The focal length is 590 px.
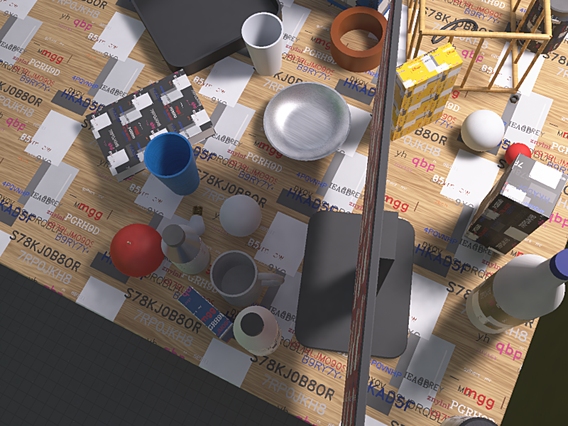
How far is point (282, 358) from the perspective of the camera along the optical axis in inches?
35.08

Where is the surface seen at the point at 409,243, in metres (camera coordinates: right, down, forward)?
(0.197, 0.047, 0.924)

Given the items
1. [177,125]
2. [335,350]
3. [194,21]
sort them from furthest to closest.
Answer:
[194,21] > [177,125] > [335,350]

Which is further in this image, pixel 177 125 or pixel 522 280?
pixel 177 125

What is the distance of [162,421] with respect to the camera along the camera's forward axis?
1.707m

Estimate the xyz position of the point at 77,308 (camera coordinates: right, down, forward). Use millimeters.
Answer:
(-642, 296, 1826)

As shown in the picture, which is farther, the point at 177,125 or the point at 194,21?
the point at 194,21

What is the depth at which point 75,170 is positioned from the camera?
1.010 meters

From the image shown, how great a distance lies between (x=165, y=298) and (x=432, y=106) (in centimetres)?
52.0

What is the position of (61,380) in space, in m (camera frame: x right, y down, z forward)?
(-0.665, 0.500, 1.761)

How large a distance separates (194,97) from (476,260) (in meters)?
0.534

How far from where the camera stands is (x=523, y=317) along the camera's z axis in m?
0.730

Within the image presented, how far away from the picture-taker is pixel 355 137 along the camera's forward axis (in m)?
0.997

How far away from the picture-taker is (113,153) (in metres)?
0.982

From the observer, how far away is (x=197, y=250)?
849mm

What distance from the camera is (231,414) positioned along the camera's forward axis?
1.701 meters

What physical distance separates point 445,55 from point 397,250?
0.300 m

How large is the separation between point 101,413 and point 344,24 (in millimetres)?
1316

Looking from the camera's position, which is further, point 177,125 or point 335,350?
point 177,125

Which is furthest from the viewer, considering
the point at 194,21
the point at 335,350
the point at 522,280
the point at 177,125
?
the point at 194,21

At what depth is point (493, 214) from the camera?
805 mm

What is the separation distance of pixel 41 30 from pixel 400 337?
2.791 feet

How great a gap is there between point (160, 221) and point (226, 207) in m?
0.135
